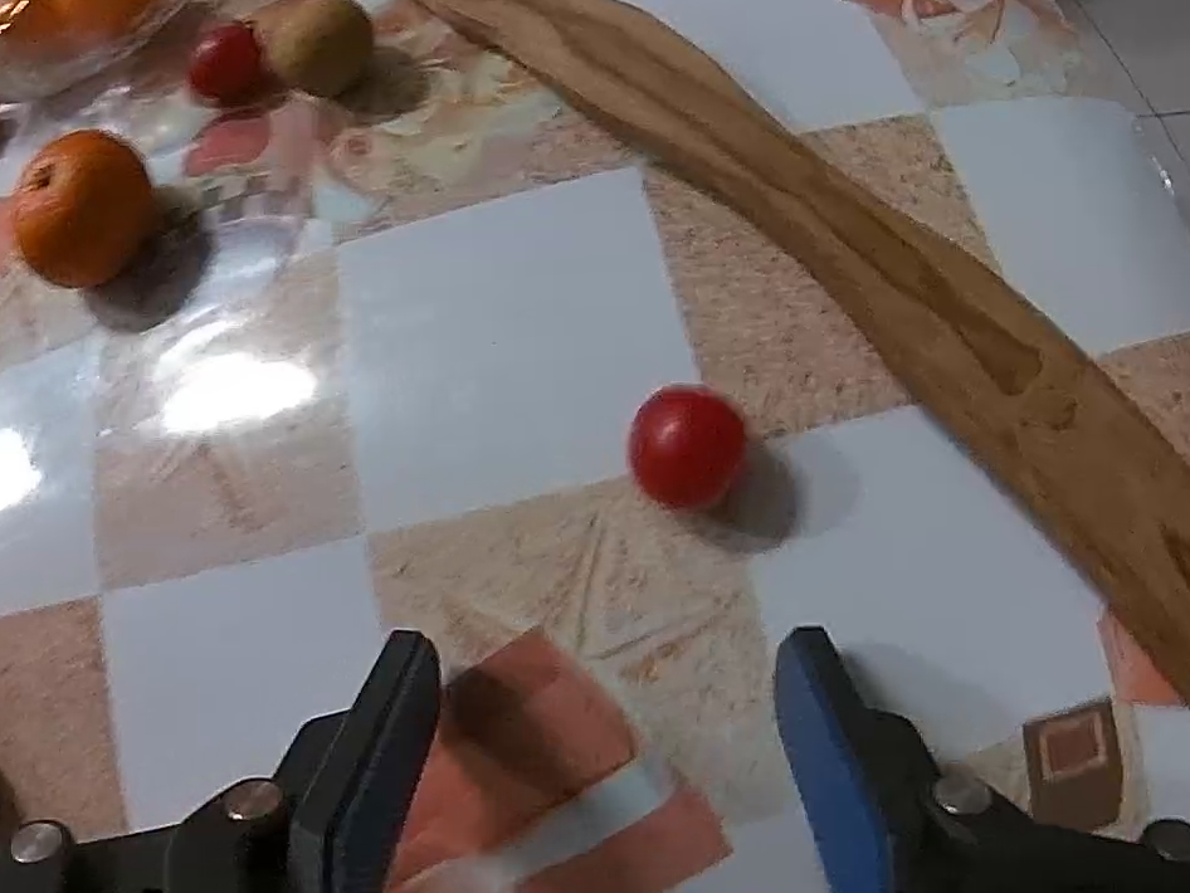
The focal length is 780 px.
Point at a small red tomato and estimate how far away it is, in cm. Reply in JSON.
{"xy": [688, 439], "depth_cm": 11.9}
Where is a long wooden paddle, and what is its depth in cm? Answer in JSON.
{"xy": [975, 354], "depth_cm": 12.3}
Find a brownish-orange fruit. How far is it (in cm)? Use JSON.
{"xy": [81, 206], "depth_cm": 13.5}
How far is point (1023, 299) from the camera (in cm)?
12.6
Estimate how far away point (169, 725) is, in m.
0.130
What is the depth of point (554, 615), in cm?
13.1
